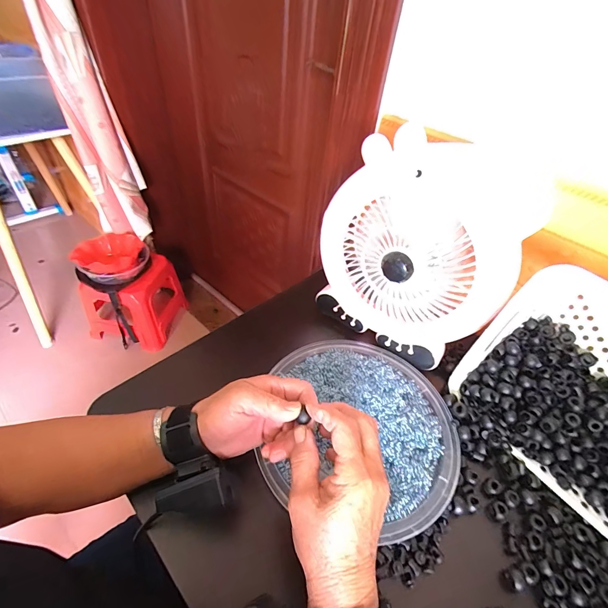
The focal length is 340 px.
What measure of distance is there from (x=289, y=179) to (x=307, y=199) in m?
0.093

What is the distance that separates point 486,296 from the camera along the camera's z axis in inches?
15.47

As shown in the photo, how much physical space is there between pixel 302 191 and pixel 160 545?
2.680 feet

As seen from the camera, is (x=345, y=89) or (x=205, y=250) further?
(x=205, y=250)

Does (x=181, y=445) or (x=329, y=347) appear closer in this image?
(x=181, y=445)

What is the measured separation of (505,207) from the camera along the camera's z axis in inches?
13.68

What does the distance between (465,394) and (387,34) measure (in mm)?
462

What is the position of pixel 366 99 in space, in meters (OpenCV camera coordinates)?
(0.091, -0.297, 0.489)

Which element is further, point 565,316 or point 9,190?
point 9,190

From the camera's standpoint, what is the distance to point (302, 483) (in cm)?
25.9

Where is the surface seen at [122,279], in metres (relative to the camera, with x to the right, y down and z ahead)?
(-0.658, -0.091, 1.220)

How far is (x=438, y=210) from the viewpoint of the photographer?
1.234ft

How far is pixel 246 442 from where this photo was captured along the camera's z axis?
1.082 feet

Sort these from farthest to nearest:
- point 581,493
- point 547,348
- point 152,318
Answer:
1. point 152,318
2. point 547,348
3. point 581,493

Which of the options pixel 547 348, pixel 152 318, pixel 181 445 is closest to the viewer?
pixel 181 445

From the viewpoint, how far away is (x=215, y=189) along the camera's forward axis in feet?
4.035

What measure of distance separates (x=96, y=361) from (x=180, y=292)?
1.386 ft

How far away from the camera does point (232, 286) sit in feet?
5.078

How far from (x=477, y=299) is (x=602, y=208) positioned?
15.7 centimetres

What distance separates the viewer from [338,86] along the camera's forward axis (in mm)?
504

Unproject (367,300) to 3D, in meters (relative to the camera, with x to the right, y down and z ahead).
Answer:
(0.093, -0.005, 0.490)

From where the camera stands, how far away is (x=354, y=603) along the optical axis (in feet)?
0.740

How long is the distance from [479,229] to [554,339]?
0.626ft
